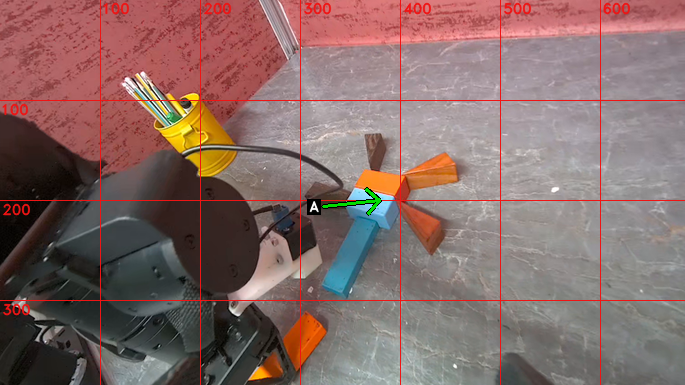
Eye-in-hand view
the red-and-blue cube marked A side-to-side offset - Right by 0.04 m
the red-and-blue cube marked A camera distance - 0.37 m
